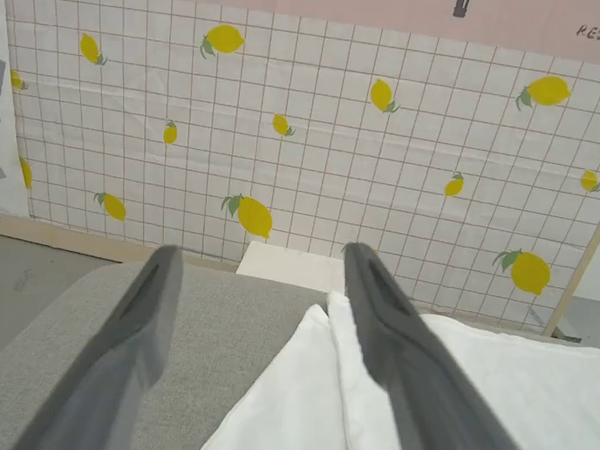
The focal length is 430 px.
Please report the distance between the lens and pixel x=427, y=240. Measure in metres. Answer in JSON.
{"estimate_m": 0.951}
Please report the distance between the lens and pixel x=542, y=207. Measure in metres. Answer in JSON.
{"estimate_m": 0.899}
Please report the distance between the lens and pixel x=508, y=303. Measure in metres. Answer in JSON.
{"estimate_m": 0.989}
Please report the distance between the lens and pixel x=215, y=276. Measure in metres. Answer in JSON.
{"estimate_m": 0.464}
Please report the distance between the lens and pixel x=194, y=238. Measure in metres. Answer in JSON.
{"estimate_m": 1.007}
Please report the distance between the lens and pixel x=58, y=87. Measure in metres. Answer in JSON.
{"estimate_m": 0.879}
